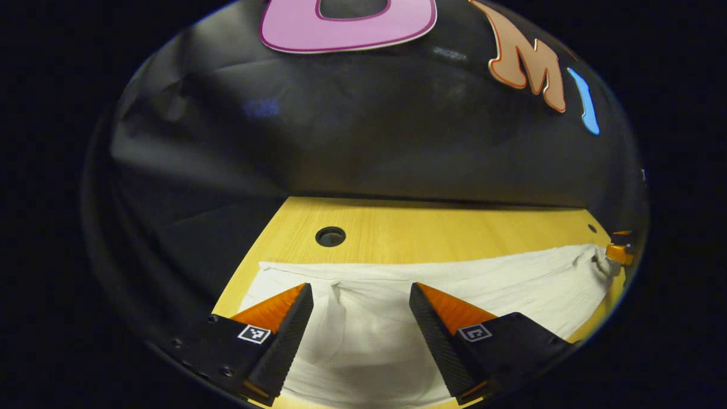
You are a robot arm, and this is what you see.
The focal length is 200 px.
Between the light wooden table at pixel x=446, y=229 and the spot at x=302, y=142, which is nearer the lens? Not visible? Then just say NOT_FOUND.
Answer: the spot at x=302, y=142
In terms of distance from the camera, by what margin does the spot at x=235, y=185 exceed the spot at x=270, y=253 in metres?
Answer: approximately 0.059 m
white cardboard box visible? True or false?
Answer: false
